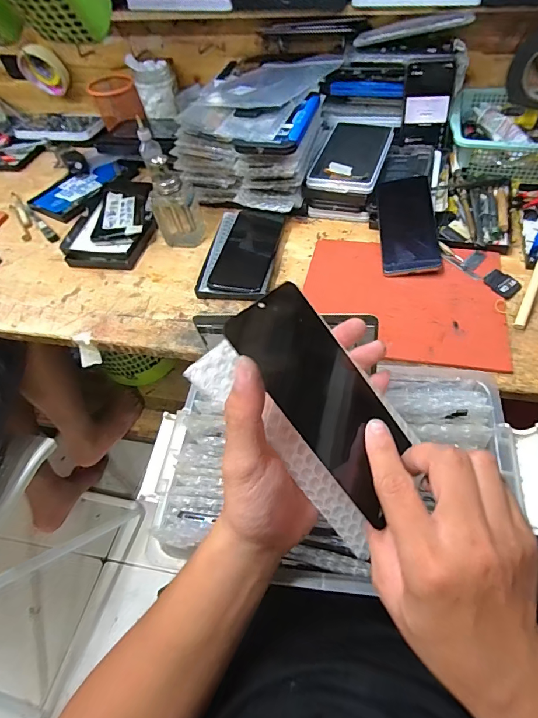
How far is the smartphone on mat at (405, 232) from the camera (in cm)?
55.6
